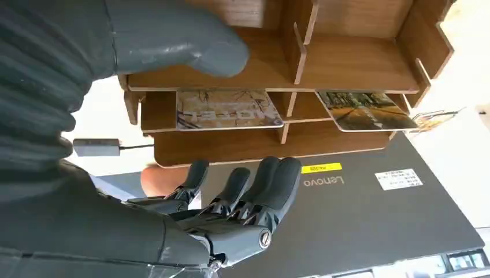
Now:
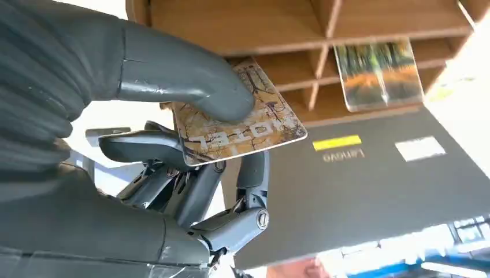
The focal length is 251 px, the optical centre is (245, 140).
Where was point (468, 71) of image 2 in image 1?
[450, 106]
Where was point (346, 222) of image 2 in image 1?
[323, 249]
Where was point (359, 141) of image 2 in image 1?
[340, 168]
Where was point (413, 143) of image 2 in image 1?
[392, 175]
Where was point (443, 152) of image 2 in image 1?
[420, 184]
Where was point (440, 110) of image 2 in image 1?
[425, 140]
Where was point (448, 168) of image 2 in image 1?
[425, 200]
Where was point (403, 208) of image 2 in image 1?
[378, 238]
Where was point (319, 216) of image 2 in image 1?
[296, 242]
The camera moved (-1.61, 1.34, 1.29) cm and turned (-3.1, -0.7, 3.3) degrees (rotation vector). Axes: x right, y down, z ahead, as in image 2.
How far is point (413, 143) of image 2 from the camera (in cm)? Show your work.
Same point in image 1: (392, 175)
Lens distortion: small
Without the rotation = (392, 175) rotated by (3.1, 0.7, -3.3) degrees = (397, 153)
Shift in x = 397 - 413 = -16 px
Pixels from centre = 397 - 245 = 152 px
Depth = (focal length * move right - pixels from centre * move ahead) / shift = (251 * (-1.61) - 152 * 1.29) / (-16) = (-404.11 - 196.08) / (-16) = -600.19 / (-16) = 37.5 cm
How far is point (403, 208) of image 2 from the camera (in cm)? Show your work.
Same point in image 1: (378, 238)
Lens distortion: small
Without the rotation = (378, 238) rotated by (3.1, 0.7, -3.3) degrees = (384, 216)
Shift in x = 384 - 403 = -19 px
Pixels from centre = 384 - 245 = 139 px
Depth = (focal length * move right - pixels from centre * move ahead) / shift = (251 * (-1.61) - 139 * 1.29) / (-19) = (-404.11 - 179.31) / (-19) = -583.42 / (-19) = 30.7 cm
